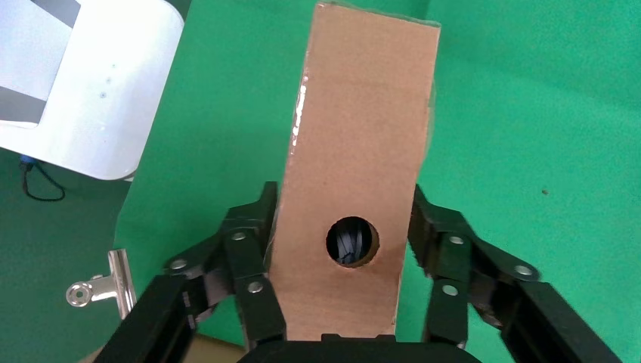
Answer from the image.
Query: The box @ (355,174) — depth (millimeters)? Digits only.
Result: 123
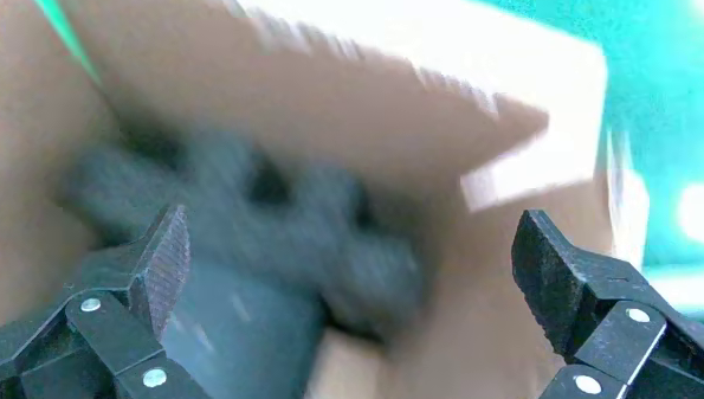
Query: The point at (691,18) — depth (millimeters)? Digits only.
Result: 514
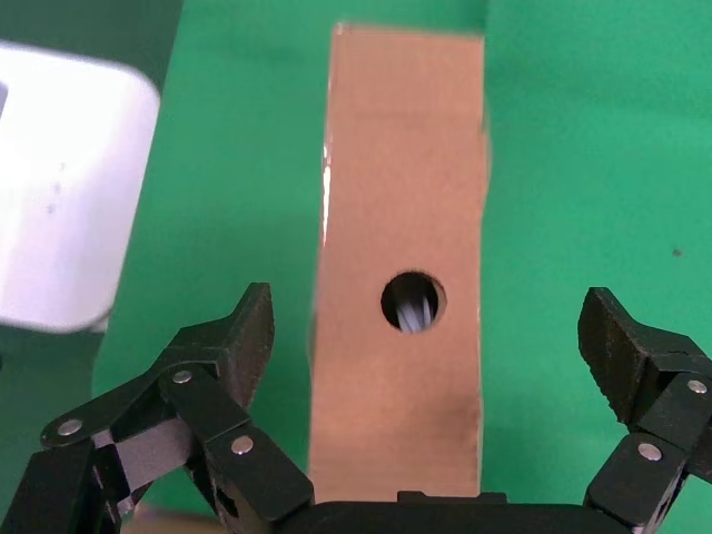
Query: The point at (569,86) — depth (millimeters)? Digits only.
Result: 400
